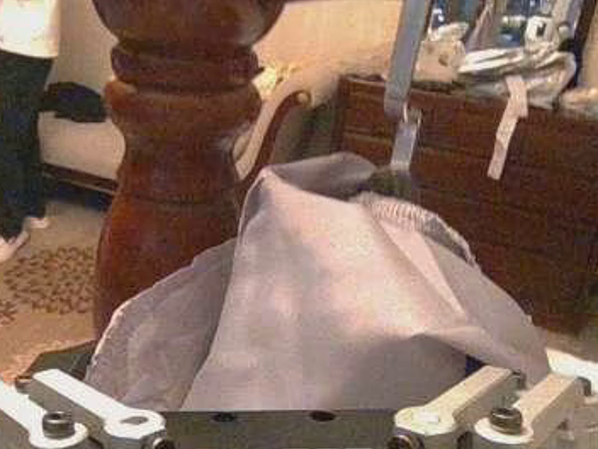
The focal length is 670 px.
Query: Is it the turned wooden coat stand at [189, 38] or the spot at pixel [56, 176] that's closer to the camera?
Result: The turned wooden coat stand at [189, 38]
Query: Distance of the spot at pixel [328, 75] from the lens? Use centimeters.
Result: 285.7 centimeters
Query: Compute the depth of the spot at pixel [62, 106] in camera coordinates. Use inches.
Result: 139.6 inches
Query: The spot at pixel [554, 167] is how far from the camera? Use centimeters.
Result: 278.5 centimeters
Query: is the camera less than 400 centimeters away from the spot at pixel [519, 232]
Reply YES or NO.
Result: YES
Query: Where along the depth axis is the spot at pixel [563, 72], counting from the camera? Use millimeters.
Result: 2763 millimeters
